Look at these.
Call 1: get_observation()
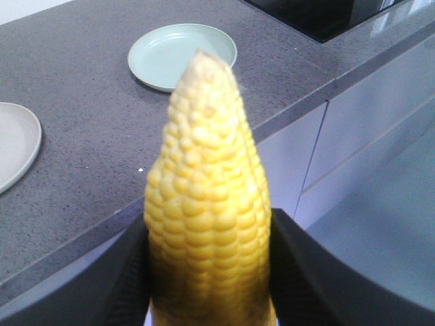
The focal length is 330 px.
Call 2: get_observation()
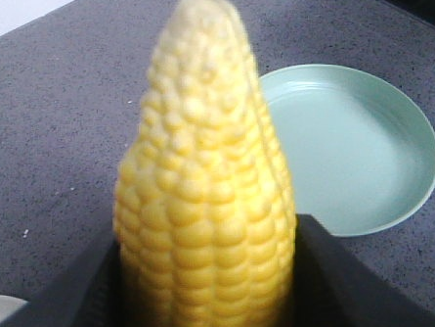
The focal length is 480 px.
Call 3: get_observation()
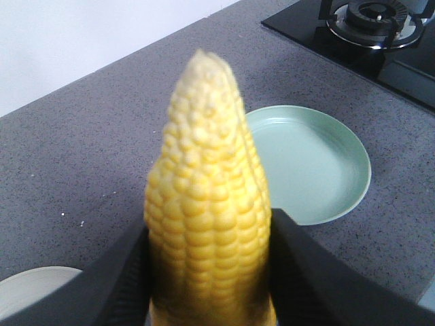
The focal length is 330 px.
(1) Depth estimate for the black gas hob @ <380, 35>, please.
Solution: around 62.1 centimeters
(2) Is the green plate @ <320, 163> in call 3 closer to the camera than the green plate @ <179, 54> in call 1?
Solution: yes
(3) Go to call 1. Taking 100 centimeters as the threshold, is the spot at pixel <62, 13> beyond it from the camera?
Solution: no
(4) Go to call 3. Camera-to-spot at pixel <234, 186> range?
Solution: around 8.6 centimeters
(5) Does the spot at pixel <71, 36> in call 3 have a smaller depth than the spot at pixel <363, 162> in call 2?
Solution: no
